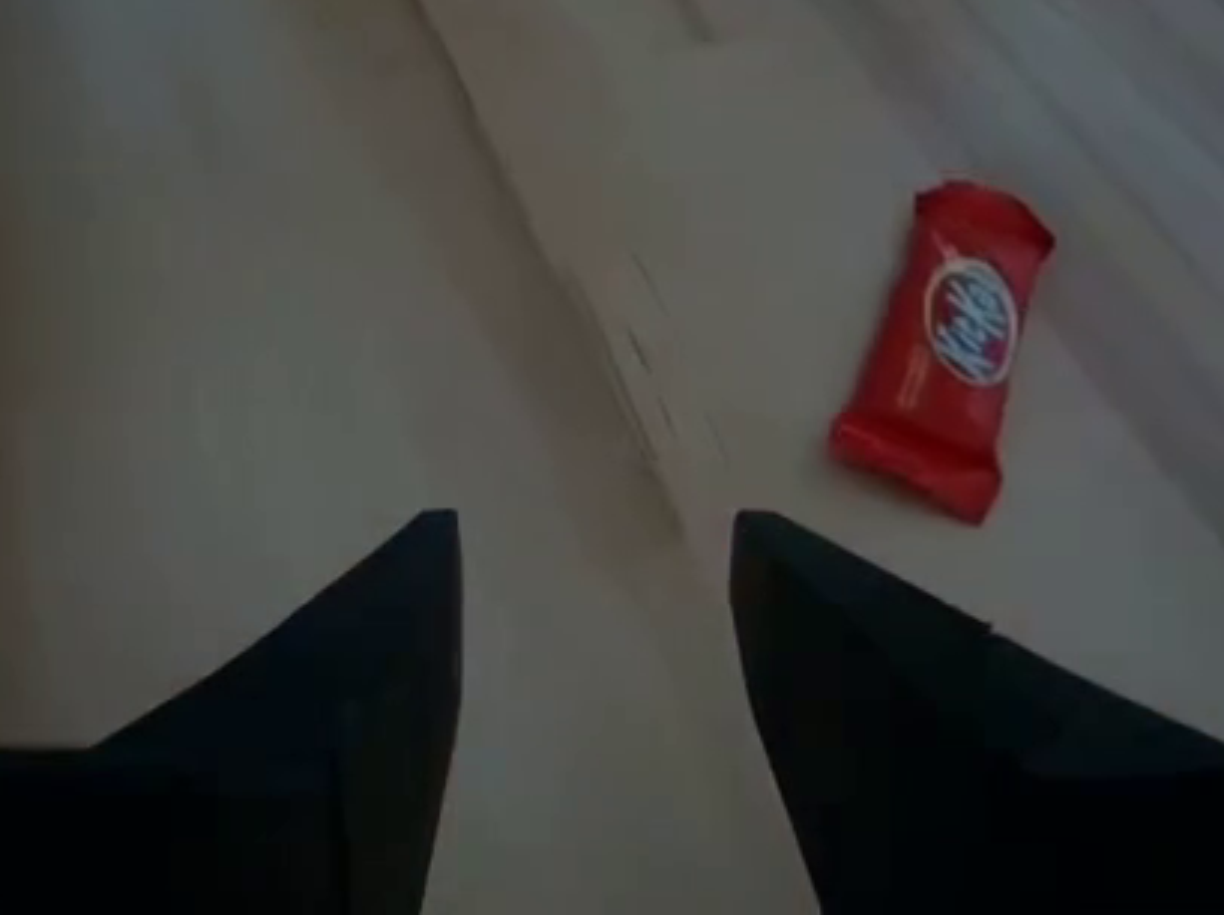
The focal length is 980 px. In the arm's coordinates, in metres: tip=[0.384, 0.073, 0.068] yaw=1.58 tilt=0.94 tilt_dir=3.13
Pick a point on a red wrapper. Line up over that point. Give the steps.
Red wrapper: at (914, 432)
Where the gripper would land: (560, 725)
Offset right in the image ≈ 0.076 m
Offset up in the image ≈ 0.060 m
Image right, in the arm's axes = (cos(yaw), sin(yaw)) = (cos(1.58), sin(1.58)) = (-0.009, 1.000)
Image up, in the arm's axes = (-sin(yaw), cos(yaw)) = (-1.000, -0.009)
Move = offset right * image right + offset up * image up = 0.076 * (-0.009, 1.000) + 0.060 * (-1.000, -0.009) = (-0.061, 0.075) m
Goal = tip + move = (0.384, 0.073) + (-0.061, 0.075) = (0.323, 0.148) m
Length of the move = sqrt((-0.061)^2 + 0.075^2) = 0.097 m
Lined up already (within 0.02 m)? 0.097 >= 0.02, so no
